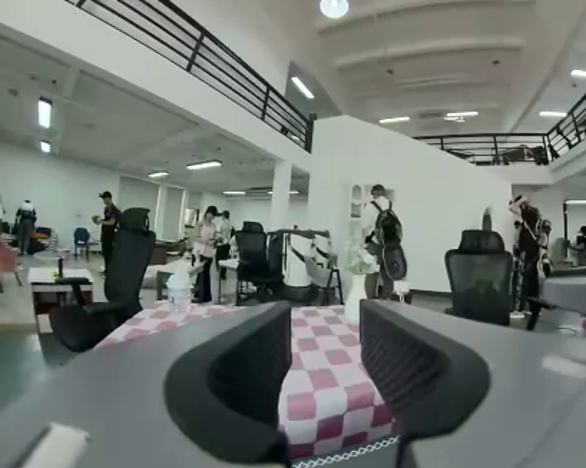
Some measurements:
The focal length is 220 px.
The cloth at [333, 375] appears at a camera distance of 0.5 metres.
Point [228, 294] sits 3.5 metres from the camera.
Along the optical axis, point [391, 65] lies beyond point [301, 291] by 1.2 metres.
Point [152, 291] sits 3.1 metres from the camera.
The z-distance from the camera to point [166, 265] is 2.9 metres.
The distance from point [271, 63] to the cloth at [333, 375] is 4.7 metres.
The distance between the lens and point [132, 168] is 4.9 metres.
